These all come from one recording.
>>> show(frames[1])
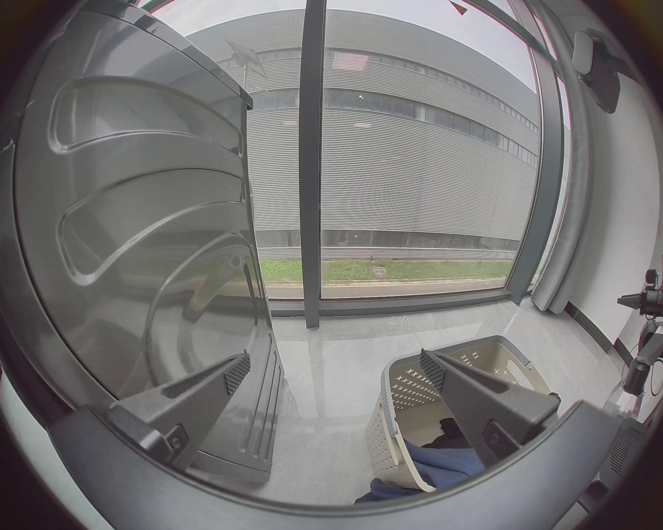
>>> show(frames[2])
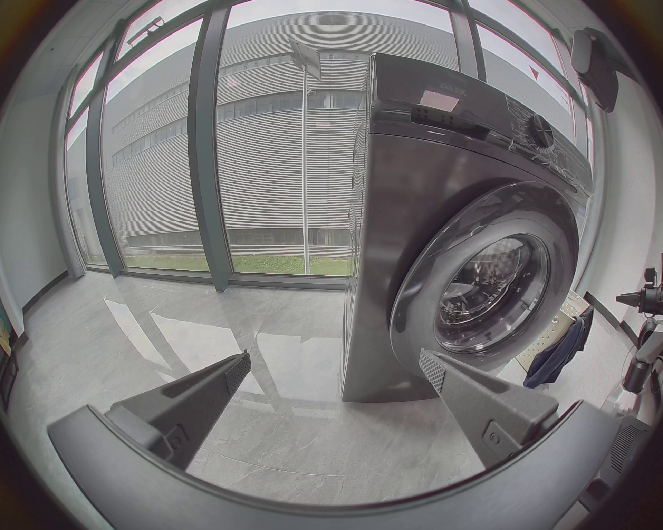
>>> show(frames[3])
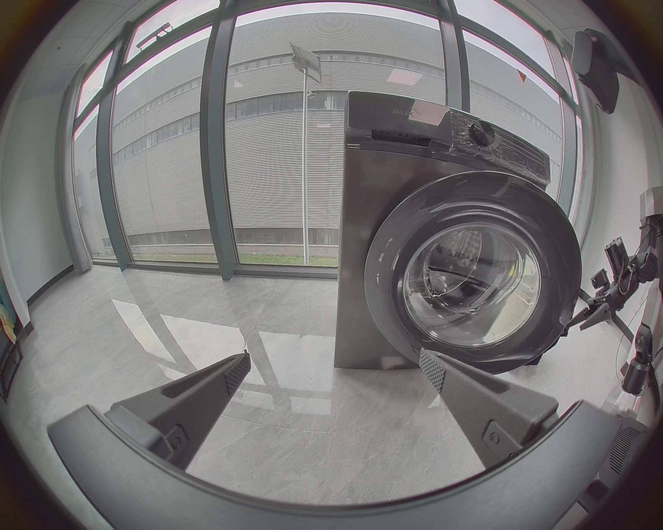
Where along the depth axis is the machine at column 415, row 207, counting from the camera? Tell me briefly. Depth: 313 millimeters.
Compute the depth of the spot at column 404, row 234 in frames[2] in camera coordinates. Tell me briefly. Looks like 242 millimeters.
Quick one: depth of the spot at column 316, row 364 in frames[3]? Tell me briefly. It's about 641 millimeters away.
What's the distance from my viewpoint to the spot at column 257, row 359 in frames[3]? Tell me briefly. Depth: 641 millimeters.
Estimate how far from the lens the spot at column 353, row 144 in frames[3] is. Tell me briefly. 299 millimeters, roughly.
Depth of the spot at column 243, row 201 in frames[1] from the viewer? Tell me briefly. 298 millimeters or so.
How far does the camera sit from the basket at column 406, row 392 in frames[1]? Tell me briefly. 389 millimeters, roughly.
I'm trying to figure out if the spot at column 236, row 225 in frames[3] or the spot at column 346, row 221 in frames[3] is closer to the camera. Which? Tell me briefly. The spot at column 346, row 221 in frames[3] is nearer.
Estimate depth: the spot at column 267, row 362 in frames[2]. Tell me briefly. Estimated at 636 millimeters.
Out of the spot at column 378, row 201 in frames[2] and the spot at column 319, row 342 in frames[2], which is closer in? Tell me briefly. the spot at column 378, row 201 in frames[2]
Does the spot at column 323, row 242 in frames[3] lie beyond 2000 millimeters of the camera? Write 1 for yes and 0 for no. 0
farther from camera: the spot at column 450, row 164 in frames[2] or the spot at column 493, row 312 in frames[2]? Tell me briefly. The spot at column 493, row 312 in frames[2] is farther.
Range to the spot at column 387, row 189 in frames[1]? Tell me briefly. The camera is 720 millimeters from the spot at column 387, row 189 in frames[1].
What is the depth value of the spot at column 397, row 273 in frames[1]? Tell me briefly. Approximately 916 millimeters.
